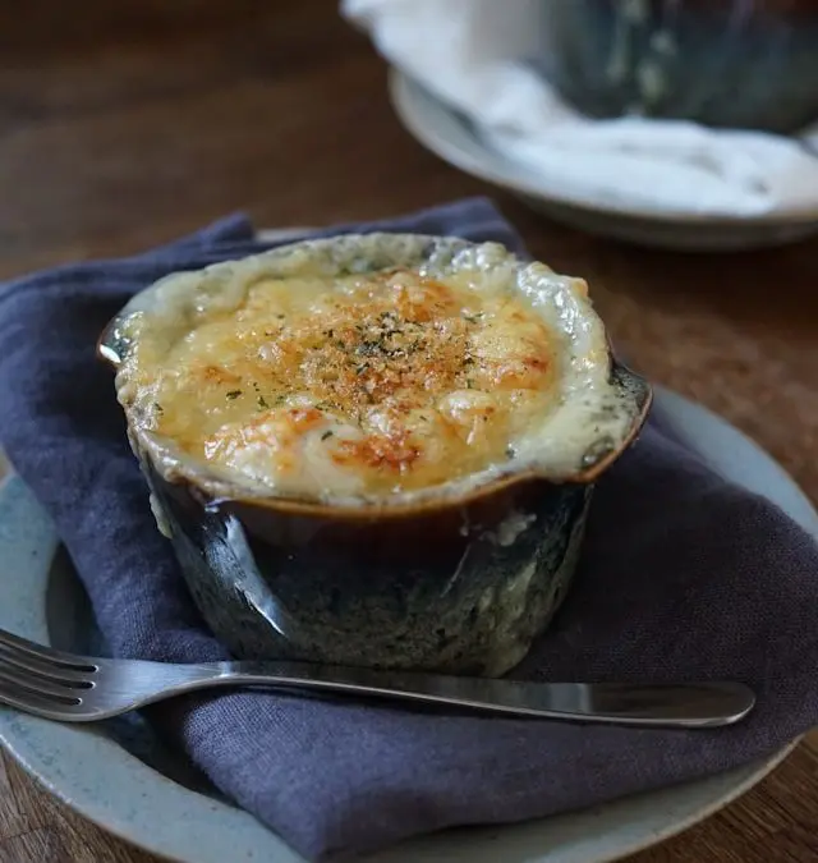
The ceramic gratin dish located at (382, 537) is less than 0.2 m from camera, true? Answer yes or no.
No
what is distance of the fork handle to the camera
The depth is 0.402 m.
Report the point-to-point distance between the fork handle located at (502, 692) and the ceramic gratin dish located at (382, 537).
Close to 0.049 m.
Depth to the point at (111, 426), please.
0.475 m.
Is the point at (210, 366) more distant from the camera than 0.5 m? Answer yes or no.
No
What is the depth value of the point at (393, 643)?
Looks like 0.406 m.
